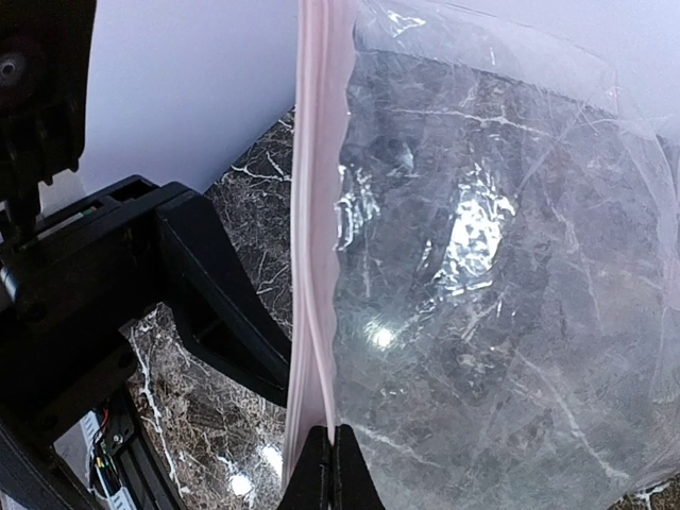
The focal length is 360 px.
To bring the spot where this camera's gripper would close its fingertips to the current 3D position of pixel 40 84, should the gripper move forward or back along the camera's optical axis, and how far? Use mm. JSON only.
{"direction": "back", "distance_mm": 42}

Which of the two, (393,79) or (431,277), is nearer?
(431,277)

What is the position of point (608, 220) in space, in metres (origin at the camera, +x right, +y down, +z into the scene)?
(0.292, -0.037, 0.304)

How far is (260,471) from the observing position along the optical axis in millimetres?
319

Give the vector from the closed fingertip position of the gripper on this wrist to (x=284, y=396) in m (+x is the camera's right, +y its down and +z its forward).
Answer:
(-0.015, -0.008, 0.013)

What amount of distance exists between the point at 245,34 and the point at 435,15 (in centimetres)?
32.1

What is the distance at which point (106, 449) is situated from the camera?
396 mm

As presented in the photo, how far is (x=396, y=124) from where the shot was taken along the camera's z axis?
493 mm

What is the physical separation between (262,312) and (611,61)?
0.509 metres

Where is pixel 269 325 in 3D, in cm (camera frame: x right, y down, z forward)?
(-1.7, 2.0, 10.1)

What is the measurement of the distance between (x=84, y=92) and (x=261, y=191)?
476 millimetres

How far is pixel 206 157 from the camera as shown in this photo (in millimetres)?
611

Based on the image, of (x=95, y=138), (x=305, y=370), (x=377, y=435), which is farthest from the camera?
(x=95, y=138)

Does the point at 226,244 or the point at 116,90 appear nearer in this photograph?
the point at 226,244

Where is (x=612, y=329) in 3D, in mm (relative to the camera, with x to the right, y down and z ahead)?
(256, 67, 257)

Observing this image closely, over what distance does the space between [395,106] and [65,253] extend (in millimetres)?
515

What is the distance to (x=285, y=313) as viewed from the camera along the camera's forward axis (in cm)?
40.5

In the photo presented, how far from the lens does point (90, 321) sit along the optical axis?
0.343 feet

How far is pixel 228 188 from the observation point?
0.570m

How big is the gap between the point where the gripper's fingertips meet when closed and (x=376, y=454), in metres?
0.238

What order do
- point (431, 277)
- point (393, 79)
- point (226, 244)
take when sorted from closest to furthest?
point (226, 244) < point (431, 277) < point (393, 79)

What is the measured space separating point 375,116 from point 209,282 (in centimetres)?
48.5

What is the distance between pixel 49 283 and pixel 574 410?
1.147ft

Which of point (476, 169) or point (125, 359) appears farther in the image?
point (476, 169)

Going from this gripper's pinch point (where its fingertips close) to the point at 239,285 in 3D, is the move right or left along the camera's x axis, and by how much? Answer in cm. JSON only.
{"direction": "left", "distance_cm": 2.7}

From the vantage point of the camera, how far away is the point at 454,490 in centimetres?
24.9

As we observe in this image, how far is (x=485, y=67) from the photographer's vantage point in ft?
1.567
